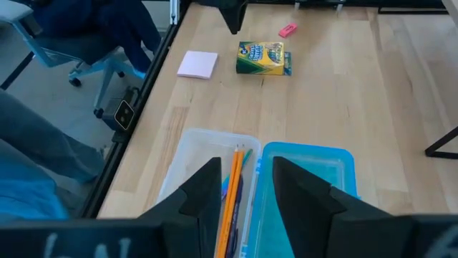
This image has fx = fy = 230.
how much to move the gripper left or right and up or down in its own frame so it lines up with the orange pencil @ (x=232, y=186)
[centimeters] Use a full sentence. The in-plane displacement from the gripper axis to the orange pencil @ (x=232, y=186) amounts to 0.2 centimeters to the left and 15.2 centimeters down.
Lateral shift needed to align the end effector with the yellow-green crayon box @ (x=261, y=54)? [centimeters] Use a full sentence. In the left-right direction, the yellow-green crayon box @ (x=261, y=54) is displaced from the claw by 6.3 centimeters to the right.
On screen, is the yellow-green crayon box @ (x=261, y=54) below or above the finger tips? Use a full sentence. In the image, the yellow-green crayon box @ (x=261, y=54) is above the finger tips.
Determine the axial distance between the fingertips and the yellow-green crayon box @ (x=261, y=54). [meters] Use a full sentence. In the gripper's forward direction, the gap from the tips to the yellow-green crayon box @ (x=261, y=54) measures 0.428 meters.
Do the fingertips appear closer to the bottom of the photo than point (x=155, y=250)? No.
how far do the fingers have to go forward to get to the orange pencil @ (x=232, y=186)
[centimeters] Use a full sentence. Along the gripper's pointing direction, the orange pencil @ (x=232, y=186) lies ahead of the fingertips by 20.6 centimeters.
